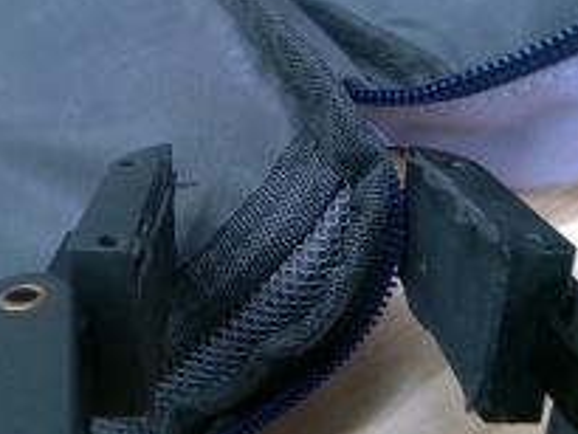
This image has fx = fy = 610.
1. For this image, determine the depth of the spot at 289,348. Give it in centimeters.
9.1
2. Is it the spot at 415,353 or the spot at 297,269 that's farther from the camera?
spot at 415,353
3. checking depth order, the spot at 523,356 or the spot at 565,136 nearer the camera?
spot at 523,356
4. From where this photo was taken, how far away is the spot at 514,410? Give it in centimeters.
7.8
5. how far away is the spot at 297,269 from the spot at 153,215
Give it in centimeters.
2.3
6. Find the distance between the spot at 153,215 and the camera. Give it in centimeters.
8.3
